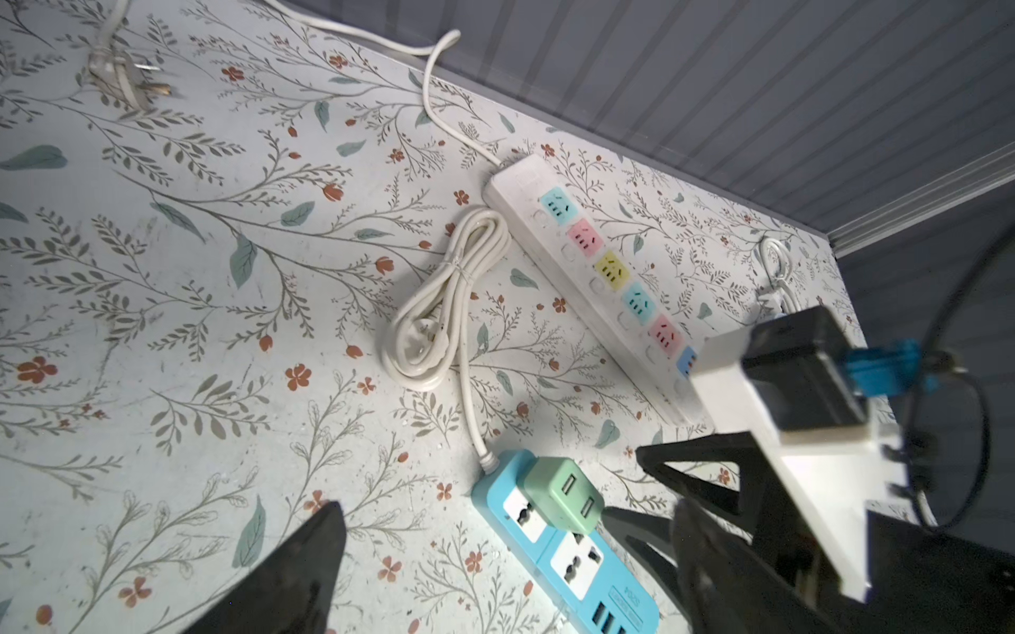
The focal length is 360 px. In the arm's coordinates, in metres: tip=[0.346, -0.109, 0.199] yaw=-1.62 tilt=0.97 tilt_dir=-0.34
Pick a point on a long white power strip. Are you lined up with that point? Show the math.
Long white power strip: pixel (618, 309)
Going straight down, the gripper lands at: (401, 508)
Offset right in the picture ≈ 0.186 m
Offset up in the picture ≈ 0.164 m
Picture right, in the arm's axes = (cos(yaw), sin(yaw)) = (cos(-1.62), sin(-1.62)) = (-0.049, -0.999)
Picture up, in the arm's axes = (-sin(yaw), cos(yaw)) = (0.999, -0.049)
Move = offset right × picture right + offset up × picture up = 0.186 × (-0.049, -0.999) + 0.164 × (0.999, -0.049) = (0.155, -0.194) m
Goal = tip + move = (0.346, -0.109) + (0.155, -0.194) = (0.501, -0.303) m
Length of the move = √(0.155² + (-0.194)²) = 0.248 m
Lined up (within 0.02 m)? 0.248 ≥ 0.02, so no
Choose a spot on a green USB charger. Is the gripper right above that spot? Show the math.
Green USB charger: pixel (565, 498)
Going straight down, the gripper lands at: (401, 508)
Offset right in the picture ≈ 0.088 m
Offset up in the picture ≈ 0.005 m
Picture right, in the arm's axes = (cos(yaw), sin(yaw)) = (cos(-1.62), sin(-1.62)) = (-0.049, -0.999)
Picture up, in the arm's axes = (-sin(yaw), cos(yaw)) = (0.999, -0.049)
Move = offset right × picture right + offset up × picture up = 0.088 × (-0.049, -0.999) + 0.005 × (0.999, -0.049) = (0.001, -0.088) m
Goal = tip + move = (0.346, -0.109) + (0.001, -0.088) = (0.347, -0.197) m
Length of the move = √(0.001² + (-0.088)²) = 0.088 m
Lined up (within 0.02 m)? 0.088 ≥ 0.02, so no
